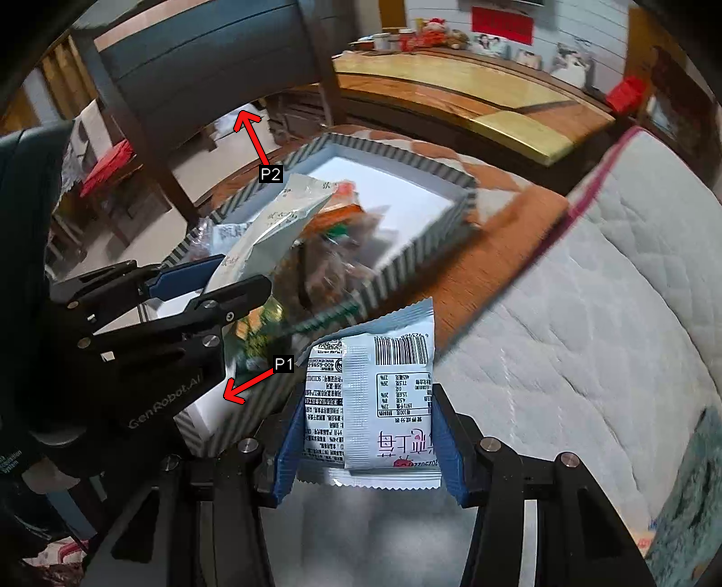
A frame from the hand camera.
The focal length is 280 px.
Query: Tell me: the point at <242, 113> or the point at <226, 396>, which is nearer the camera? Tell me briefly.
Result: The point at <226, 396> is nearer.
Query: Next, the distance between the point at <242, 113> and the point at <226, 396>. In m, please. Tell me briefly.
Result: It's about 2.279 meters.
